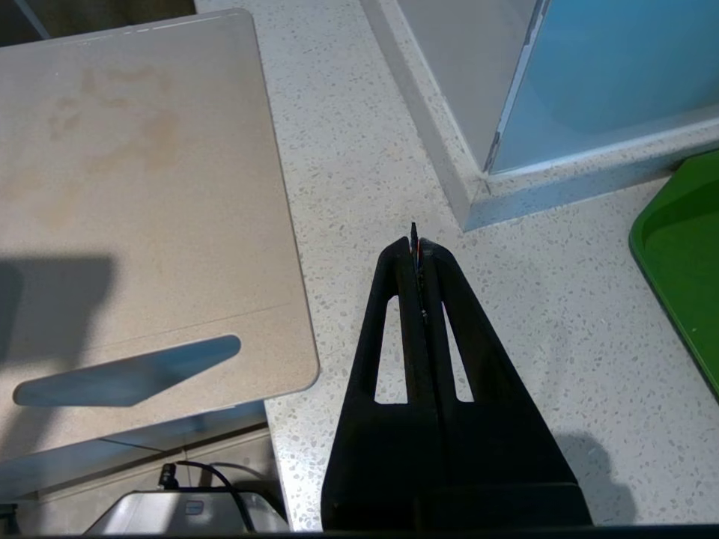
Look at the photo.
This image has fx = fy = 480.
Compute the depth of the spot at pixel (x=543, y=332) in camera coordinates. (Unit: cm) Just the number.
Answer:
32.6
Out of the spot at pixel (x=235, y=48) and the spot at pixel (x=258, y=194), which one is the farther away?
Answer:
spot at pixel (x=235, y=48)
Is the spot at pixel (x=362, y=108) nearer the camera than the spot at pixel (x=663, y=397) is?
Answer:
no
Tell me the distance from the viewpoint to the spot at pixel (x=234, y=90). (Unit: cm) Just the number.
Answer:
42.4
what is distance of the spot at pixel (x=402, y=78) to the camera
(Unit: cm) Just the number.
Answer:
40.3
Checking: how far is the spot at pixel (x=402, y=78) from the spot at pixel (x=543, y=332)? (Unit: cm) Just the number.
Answer:
23.7
